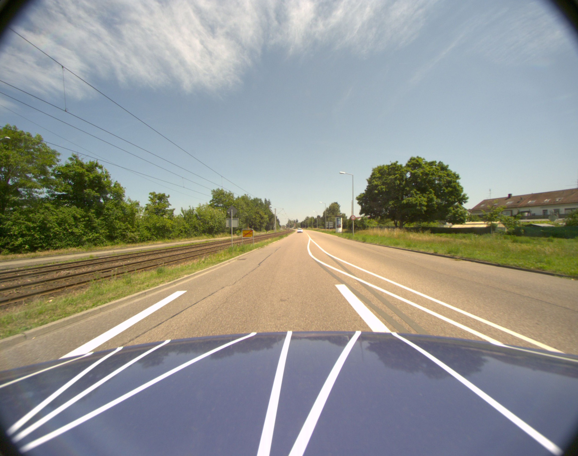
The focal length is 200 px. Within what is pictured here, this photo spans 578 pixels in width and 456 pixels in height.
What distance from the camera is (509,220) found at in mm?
46097

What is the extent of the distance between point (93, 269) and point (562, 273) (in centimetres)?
1838

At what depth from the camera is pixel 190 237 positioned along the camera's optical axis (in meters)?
33.9

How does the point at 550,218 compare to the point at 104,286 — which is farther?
the point at 550,218

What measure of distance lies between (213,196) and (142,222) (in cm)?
2830

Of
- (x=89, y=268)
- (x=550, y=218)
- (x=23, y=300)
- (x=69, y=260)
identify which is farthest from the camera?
(x=550, y=218)

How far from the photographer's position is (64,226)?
16424mm

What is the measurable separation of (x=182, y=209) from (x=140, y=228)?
10.6 metres

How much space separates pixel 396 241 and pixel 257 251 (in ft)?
42.2

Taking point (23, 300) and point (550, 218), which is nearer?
point (23, 300)

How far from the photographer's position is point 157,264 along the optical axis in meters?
10.9

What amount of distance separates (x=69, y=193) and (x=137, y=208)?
5.71 meters

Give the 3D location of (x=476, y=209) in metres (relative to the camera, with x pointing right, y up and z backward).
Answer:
(59.01, 6.68, -64.23)

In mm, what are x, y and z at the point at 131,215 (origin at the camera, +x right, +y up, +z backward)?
(-17796, 1664, -22837)

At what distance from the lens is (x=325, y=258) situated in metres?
11.1

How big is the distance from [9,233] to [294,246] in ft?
64.9

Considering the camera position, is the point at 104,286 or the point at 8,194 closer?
the point at 104,286

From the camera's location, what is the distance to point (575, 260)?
321 inches

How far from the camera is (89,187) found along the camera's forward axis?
18.4 meters

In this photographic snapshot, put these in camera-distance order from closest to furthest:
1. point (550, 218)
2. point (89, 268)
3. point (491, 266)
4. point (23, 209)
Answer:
point (491, 266), point (89, 268), point (23, 209), point (550, 218)

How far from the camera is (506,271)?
7775mm

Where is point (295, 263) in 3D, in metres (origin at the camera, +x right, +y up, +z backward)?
(0.24, -1.60, -9.80)

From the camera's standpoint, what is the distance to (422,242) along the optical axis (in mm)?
16624
